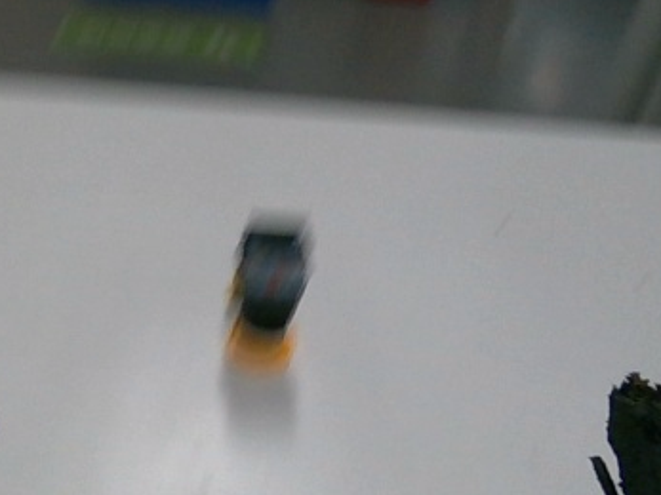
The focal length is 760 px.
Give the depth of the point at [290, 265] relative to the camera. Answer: Roughly 37.6 cm.
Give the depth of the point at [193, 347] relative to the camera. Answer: Roughly 42.2 cm.
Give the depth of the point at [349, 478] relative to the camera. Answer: Roughly 35.9 cm.
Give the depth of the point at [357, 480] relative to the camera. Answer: Roughly 35.9 cm.
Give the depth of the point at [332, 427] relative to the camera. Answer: Roughly 38.7 cm.
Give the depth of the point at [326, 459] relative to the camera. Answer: Roughly 36.7 cm.
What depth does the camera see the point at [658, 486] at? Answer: Roughly 9.5 cm.
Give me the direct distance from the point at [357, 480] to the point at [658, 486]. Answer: Roughly 27.7 cm.
